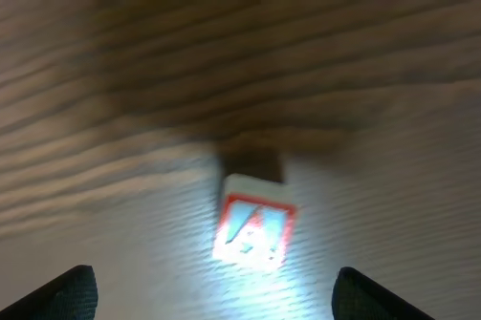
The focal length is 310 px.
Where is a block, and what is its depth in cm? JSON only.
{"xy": [256, 232], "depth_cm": 12.8}
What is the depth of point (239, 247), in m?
0.13
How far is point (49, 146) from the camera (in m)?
0.16
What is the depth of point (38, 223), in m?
0.17
